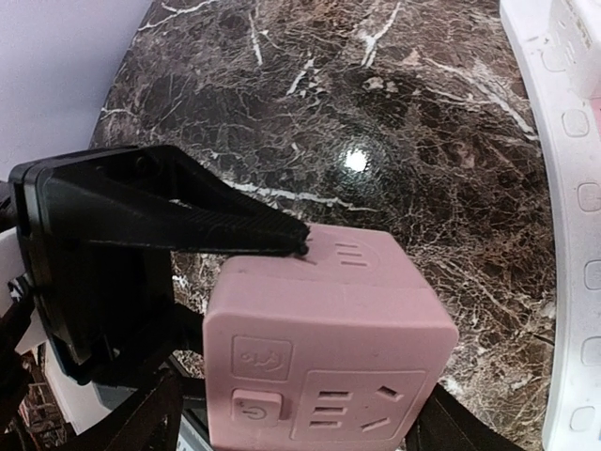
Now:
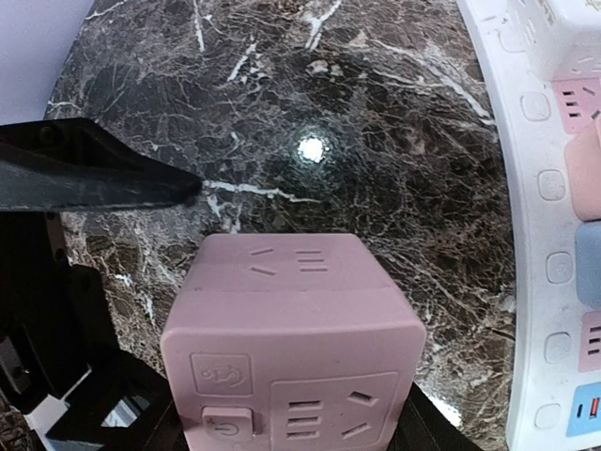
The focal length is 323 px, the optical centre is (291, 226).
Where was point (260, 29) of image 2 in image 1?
[317, 45]
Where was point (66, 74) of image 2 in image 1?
[120, 82]
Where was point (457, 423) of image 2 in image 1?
[496, 425]
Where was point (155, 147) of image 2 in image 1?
[215, 155]
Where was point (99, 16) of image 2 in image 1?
[152, 27]
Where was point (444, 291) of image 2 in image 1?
[490, 297]
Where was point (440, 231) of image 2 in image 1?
[488, 240]
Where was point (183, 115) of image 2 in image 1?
[243, 125]
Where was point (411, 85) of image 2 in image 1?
[462, 102]
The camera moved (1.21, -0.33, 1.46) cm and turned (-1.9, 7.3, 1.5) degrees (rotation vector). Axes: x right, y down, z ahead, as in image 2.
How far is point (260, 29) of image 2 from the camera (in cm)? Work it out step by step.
Match in image 1: (317, 45)
Lens distortion: too large to triangulate
Estimated depth: about 23.6 cm
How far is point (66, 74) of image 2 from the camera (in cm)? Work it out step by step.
Match in image 1: (120, 82)
Lens distortion: too large to triangulate
Estimated depth: about 40.3 cm
